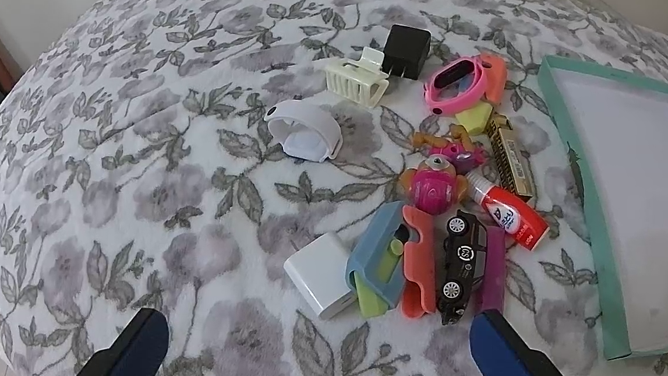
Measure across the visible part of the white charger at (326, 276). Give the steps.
Physical size: about 4.6 cm
Endpoints: (306, 246), (347, 306)
Apparent size = sqrt((347 - 306)^2 + (306 - 246)^2) = 73 px
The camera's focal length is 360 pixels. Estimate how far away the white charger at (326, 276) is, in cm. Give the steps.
Depth = focal length * physical size / apparent size = 360 * 4.6 / 73 = 22.7 cm
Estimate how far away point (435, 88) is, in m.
0.309
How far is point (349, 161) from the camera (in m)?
0.289
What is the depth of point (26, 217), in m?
0.315
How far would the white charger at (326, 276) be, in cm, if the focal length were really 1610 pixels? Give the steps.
Depth = focal length * physical size / apparent size = 1610 * 4.6 / 73 = 101.5 cm
